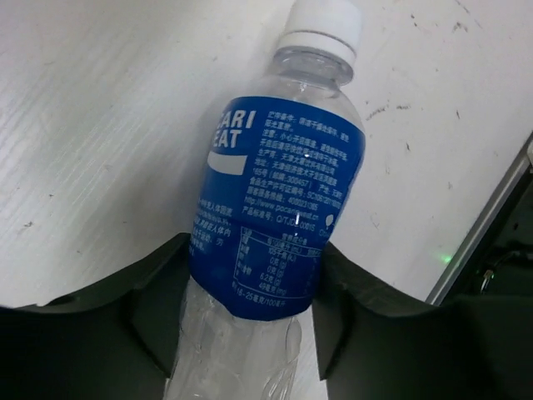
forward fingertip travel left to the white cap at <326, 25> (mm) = 39
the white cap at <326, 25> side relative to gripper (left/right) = right
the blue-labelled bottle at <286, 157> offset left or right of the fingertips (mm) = right 14
